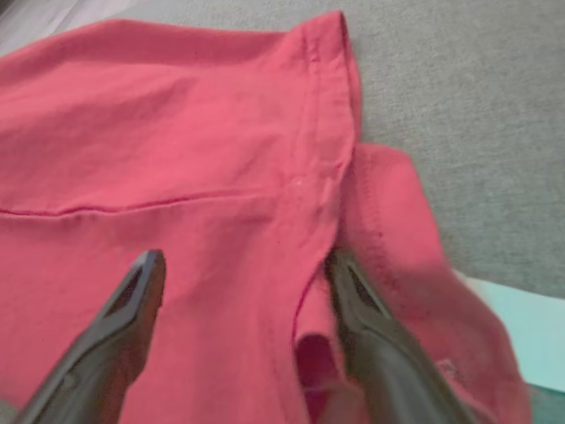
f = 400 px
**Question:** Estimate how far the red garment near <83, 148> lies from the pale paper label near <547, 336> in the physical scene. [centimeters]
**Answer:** About 17.8 cm.

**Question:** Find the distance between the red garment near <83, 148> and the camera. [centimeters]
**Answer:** About 16.8 cm.

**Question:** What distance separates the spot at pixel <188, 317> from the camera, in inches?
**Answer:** About 5.2 in.

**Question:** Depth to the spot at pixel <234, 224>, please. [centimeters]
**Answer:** About 13.8 cm.

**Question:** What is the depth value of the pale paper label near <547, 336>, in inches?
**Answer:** About 4.4 in.

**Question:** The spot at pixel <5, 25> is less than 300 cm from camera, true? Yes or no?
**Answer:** Yes.

